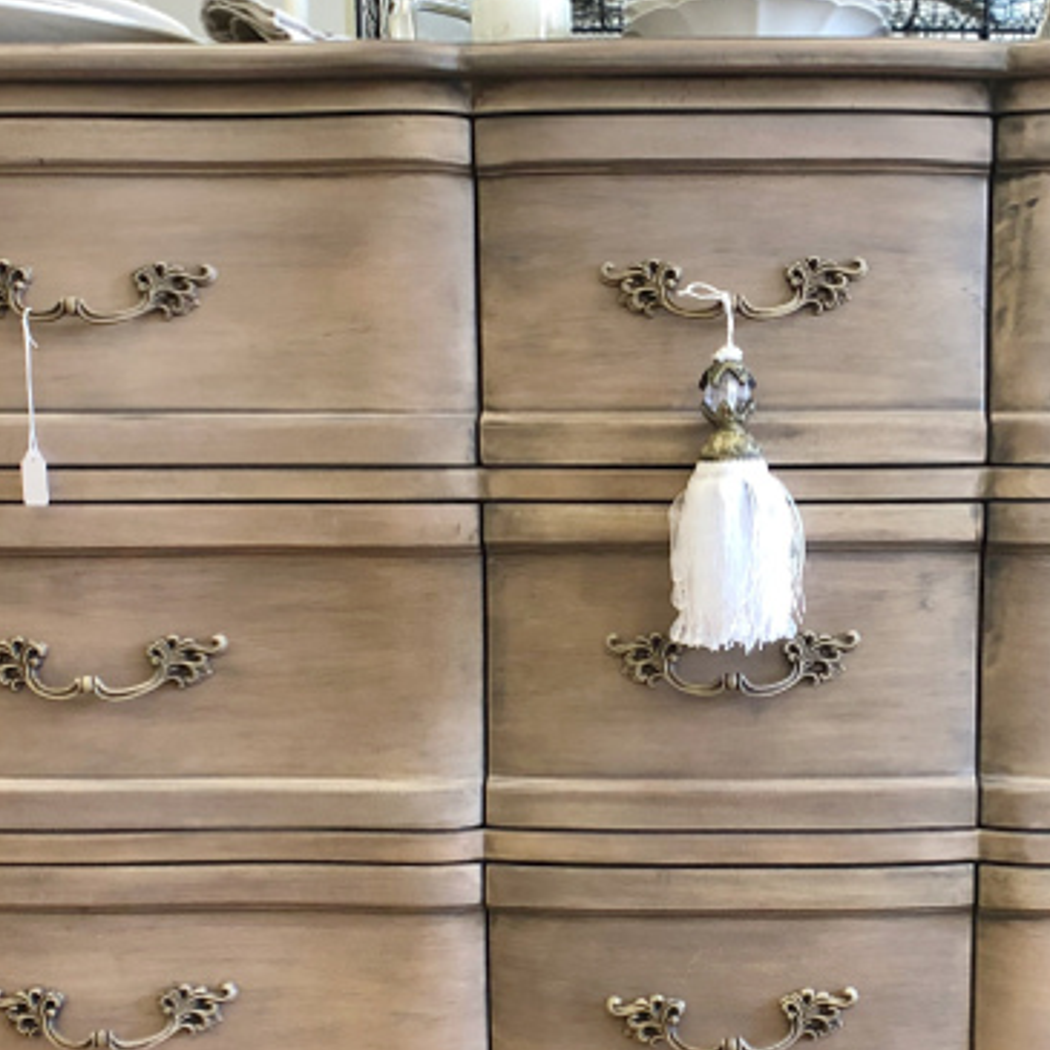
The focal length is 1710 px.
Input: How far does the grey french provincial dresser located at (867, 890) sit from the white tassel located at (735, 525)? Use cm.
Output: Approx. 26.1 cm
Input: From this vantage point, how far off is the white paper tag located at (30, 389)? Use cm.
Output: Approx. 106.8 cm
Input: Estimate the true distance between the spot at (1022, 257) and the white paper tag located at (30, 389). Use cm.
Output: Approx. 62.1 cm
